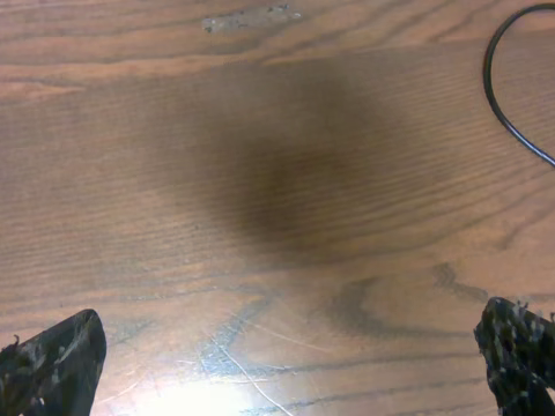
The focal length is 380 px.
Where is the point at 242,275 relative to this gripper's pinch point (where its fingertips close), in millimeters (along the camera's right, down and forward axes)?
(-25, 13, 168)

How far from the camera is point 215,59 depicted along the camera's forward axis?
300mm

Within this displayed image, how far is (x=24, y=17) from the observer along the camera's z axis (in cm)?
29.8

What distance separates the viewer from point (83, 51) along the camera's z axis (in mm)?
295

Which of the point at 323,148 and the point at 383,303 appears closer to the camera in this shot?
the point at 383,303

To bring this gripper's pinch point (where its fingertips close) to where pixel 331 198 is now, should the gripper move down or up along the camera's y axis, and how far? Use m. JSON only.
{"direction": "up", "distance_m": 0.042}

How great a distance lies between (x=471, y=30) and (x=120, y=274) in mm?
346

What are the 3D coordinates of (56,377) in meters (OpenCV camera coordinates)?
(-0.046, 0.036, 0.079)

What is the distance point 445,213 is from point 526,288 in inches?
3.11

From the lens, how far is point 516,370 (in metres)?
0.081

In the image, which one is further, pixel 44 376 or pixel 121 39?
pixel 121 39

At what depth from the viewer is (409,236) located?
0.904 feet

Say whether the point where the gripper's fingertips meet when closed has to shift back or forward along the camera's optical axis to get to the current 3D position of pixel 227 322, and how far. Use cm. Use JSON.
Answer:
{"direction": "forward", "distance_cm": 16.0}

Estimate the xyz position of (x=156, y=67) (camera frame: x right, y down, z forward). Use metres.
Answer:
(-0.095, -0.111, 0.295)

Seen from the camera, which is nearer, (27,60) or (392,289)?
(392,289)

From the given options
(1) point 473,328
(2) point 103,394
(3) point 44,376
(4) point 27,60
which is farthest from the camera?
(4) point 27,60

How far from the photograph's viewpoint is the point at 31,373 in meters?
0.071

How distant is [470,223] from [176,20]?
0.283m

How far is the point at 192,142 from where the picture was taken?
11.13 inches

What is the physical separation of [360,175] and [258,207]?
8.1 cm

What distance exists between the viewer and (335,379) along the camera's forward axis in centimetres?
25.1

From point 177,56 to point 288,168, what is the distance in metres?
0.128

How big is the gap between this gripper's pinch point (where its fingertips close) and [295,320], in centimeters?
16.9

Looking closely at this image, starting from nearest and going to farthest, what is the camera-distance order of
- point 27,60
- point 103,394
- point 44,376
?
1. point 44,376
2. point 103,394
3. point 27,60

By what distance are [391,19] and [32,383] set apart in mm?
346

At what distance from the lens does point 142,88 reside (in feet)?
0.953

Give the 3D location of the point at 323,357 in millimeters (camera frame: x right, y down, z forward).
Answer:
(31, 101, 253)
